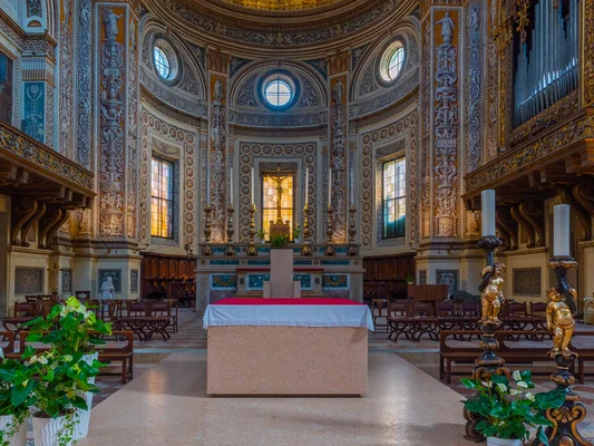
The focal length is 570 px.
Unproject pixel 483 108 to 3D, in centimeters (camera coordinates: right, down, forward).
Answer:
(562, -345, 1724)

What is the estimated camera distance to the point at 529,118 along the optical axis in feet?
45.7

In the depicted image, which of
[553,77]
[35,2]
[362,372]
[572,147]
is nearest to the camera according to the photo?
[362,372]

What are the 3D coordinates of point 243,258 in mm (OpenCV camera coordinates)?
(-1380, 906, 14725)

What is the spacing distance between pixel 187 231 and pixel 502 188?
13469mm

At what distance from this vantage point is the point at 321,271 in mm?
14141

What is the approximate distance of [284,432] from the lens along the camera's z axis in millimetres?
4301

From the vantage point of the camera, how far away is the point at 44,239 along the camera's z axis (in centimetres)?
1560

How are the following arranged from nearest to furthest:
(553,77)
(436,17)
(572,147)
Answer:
1. (572,147)
2. (553,77)
3. (436,17)

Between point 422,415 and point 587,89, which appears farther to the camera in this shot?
point 587,89

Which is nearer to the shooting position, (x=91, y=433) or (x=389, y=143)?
(x=91, y=433)

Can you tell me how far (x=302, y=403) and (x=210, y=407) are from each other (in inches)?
33.3

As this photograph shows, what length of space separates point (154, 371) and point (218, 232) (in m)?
16.7

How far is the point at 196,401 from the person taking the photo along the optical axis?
5.34 meters

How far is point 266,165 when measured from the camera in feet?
81.9

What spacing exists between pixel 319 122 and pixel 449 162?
8161mm

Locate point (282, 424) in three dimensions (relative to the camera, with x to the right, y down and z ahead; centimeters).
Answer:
(-11, 159, 452)

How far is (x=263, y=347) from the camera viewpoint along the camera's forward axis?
5.58m

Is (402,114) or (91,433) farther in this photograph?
(402,114)

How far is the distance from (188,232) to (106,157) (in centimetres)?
608

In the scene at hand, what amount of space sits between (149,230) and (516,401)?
62.9 ft

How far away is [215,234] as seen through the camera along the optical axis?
76.8 ft

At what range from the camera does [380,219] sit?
2322 centimetres
